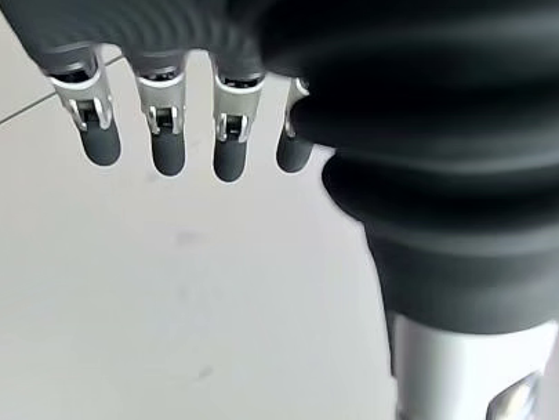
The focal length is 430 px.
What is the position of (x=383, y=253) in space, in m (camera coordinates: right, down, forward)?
(0.015, 0.007, 0.065)

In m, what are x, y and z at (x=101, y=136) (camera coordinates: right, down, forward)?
(-0.070, -0.029, 0.167)

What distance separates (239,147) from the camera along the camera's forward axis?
0.175 meters

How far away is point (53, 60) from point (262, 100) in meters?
0.229

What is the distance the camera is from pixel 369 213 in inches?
2.45

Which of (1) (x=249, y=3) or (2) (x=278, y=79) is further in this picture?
(2) (x=278, y=79)

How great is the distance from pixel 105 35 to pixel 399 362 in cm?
8.2

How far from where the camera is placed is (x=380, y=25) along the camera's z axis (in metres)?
0.054

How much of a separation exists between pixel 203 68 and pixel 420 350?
33.2 centimetres

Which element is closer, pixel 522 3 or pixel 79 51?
pixel 522 3

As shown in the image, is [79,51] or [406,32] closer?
[406,32]

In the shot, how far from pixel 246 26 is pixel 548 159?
0.047m

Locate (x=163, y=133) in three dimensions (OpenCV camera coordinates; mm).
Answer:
(-49, -31, 180)

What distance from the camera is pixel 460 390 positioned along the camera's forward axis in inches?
2.59

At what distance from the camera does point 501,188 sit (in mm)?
54

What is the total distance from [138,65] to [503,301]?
0.120 metres

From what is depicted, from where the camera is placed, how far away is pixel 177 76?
0.151 m

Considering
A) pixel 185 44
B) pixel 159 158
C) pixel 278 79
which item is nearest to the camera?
pixel 185 44

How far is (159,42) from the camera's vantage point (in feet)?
0.290

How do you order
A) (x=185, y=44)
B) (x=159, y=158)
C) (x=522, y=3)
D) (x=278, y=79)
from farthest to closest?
(x=278, y=79) → (x=159, y=158) → (x=185, y=44) → (x=522, y=3)

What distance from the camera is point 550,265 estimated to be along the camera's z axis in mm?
56

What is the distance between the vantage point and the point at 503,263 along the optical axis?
5.5 cm
